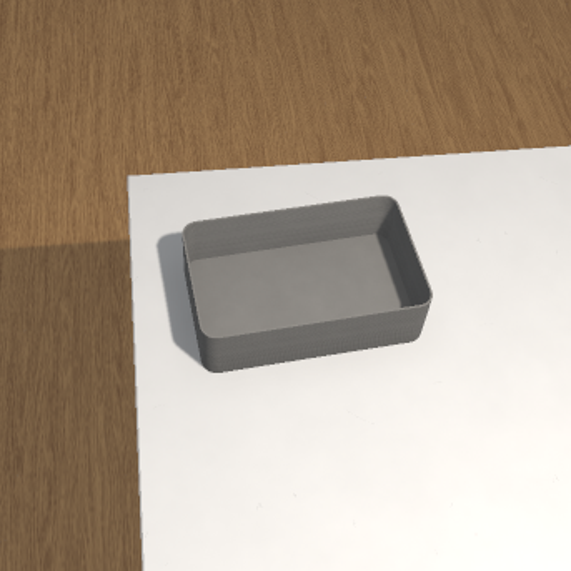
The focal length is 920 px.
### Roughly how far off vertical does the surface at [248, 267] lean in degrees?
90

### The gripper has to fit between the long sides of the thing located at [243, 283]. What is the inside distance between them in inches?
6.2

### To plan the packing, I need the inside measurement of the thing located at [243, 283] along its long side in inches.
10.1

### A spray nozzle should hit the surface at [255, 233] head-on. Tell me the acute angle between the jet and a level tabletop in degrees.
0

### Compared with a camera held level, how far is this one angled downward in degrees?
56

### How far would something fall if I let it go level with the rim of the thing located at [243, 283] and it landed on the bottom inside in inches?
2.9

